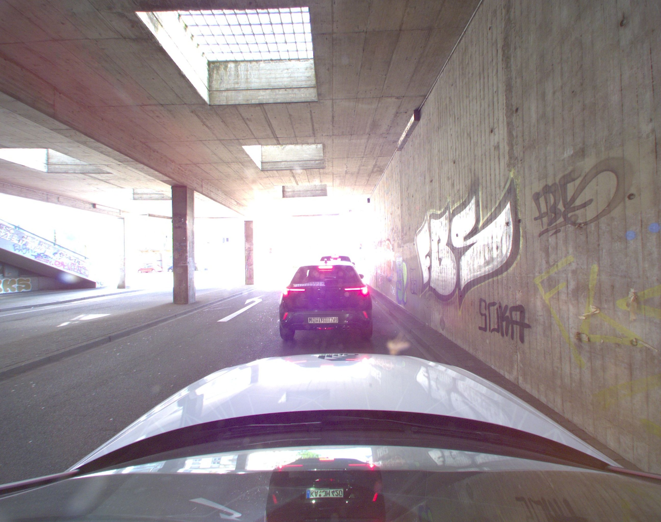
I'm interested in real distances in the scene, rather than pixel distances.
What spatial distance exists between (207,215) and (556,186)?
60.0 feet

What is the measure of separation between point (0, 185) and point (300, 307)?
14320mm

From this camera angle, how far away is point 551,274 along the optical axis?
2337mm

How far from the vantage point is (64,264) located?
13.7 m

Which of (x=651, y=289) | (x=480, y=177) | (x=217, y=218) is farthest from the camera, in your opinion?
(x=217, y=218)

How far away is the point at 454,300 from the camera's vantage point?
13.9 feet

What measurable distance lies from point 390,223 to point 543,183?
6.41 metres

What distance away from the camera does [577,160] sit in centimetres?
206

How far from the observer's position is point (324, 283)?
14.9ft

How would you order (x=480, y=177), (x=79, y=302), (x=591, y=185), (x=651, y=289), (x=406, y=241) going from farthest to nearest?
(x=79, y=302), (x=406, y=241), (x=480, y=177), (x=591, y=185), (x=651, y=289)

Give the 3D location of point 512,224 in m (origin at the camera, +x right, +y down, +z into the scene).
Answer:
(2.01, -0.39, 2.79)

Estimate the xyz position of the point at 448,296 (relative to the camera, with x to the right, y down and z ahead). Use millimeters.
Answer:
(2039, 650, 4451)

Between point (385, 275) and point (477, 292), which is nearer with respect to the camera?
point (477, 292)

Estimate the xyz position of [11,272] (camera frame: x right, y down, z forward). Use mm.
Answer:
(-16861, 653, 12901)

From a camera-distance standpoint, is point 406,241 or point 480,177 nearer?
point 480,177

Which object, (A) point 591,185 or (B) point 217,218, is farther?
(B) point 217,218

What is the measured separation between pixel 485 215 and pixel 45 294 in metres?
19.6

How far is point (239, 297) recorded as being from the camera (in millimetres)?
10752

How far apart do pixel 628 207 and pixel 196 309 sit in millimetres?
9187

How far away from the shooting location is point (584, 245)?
203 centimetres

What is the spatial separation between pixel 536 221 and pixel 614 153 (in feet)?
2.59

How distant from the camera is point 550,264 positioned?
2345mm

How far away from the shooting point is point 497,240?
309cm
